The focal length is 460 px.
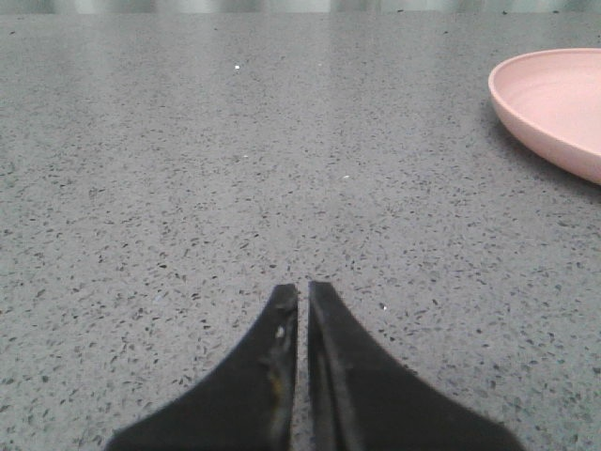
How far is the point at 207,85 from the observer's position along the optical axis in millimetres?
374

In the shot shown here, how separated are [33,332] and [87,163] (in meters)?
0.126

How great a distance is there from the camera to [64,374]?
0.153 meters

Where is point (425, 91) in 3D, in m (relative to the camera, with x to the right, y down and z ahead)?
(0.095, -0.087, 0.354)

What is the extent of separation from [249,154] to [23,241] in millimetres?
124

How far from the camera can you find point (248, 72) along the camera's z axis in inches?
15.70

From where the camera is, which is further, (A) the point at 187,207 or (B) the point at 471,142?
(B) the point at 471,142

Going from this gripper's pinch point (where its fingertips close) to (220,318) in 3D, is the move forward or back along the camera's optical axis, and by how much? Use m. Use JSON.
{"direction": "forward", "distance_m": 0.055}

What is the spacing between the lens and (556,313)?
0.172 meters

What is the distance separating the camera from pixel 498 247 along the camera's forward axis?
20.2 centimetres

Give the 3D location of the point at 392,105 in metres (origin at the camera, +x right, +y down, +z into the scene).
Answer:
(0.065, -0.073, 0.334)

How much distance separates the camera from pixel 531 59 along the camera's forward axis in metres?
0.330

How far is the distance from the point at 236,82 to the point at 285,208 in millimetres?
187

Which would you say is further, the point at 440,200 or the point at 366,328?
the point at 440,200

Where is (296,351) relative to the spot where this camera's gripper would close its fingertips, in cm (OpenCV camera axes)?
(0.0, -0.6, -3.0)

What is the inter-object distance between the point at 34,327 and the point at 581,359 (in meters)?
0.191

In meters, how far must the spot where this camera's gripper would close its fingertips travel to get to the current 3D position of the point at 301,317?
0.018

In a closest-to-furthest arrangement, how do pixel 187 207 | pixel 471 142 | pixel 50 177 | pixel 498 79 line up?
pixel 187 207, pixel 50 177, pixel 471 142, pixel 498 79

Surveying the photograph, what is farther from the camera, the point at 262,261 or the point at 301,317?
the point at 262,261

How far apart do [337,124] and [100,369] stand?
0.211 meters

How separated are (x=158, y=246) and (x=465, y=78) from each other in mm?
285

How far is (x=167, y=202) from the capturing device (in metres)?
0.235

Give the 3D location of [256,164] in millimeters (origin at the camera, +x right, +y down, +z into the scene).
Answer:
(-25, -24, 266)

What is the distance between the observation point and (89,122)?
0.316m

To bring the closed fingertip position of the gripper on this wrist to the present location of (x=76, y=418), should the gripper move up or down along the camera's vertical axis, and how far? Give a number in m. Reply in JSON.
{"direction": "down", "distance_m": 0.031}

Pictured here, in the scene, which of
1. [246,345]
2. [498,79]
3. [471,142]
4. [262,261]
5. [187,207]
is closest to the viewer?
[246,345]

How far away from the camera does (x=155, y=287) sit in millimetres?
185
